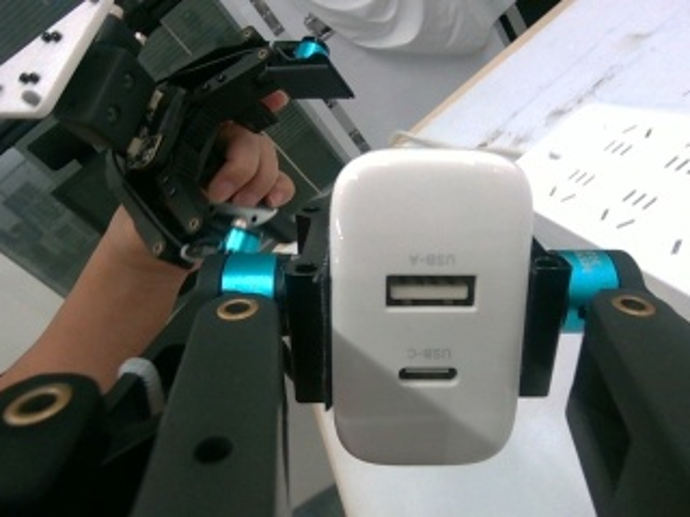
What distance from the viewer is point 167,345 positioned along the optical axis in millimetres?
78

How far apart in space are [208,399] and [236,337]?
0.014m

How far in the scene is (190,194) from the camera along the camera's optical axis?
228 millimetres

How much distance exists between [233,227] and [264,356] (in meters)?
0.162

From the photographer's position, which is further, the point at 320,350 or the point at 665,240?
the point at 665,240

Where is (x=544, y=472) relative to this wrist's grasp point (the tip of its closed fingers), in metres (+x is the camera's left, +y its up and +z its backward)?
(-0.065, -0.080, -0.071)

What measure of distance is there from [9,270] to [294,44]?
7.297ft

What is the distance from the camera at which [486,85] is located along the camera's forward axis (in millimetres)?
517

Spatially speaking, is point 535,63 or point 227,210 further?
point 535,63

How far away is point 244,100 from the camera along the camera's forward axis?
0.244 metres

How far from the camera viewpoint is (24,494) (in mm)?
48

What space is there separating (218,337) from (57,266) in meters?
2.280

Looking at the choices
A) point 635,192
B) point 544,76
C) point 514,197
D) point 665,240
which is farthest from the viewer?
point 544,76

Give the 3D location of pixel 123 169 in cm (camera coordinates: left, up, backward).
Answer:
(11.1, 4.5, -24.2)

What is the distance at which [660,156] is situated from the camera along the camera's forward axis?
22.0cm

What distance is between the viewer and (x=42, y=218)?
1926 mm

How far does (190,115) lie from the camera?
24.8cm

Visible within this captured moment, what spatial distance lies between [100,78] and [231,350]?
8.42 inches

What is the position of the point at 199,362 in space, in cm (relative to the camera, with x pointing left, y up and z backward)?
(1.9, -1.4, -6.2)

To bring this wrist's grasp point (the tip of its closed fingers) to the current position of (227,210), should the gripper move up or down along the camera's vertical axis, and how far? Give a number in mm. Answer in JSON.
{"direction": "up", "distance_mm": 29}

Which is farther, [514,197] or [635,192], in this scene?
[635,192]

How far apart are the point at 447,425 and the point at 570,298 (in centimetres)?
3.3

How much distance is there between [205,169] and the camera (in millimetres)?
261

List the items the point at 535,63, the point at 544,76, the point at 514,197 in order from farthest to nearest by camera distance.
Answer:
the point at 535,63, the point at 544,76, the point at 514,197

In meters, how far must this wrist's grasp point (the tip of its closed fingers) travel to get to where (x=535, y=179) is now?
0.197

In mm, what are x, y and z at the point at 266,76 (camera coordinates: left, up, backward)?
(38, 89, -230)

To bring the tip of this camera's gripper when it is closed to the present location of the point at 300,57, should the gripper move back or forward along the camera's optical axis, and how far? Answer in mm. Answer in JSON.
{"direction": "forward", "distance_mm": 106}
